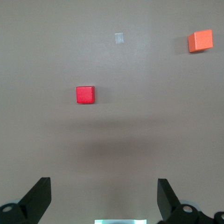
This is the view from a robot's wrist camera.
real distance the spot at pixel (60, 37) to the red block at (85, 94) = 193mm
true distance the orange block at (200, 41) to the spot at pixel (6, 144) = 693mm
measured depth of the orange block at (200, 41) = 504mm
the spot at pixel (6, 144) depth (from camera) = 620mm
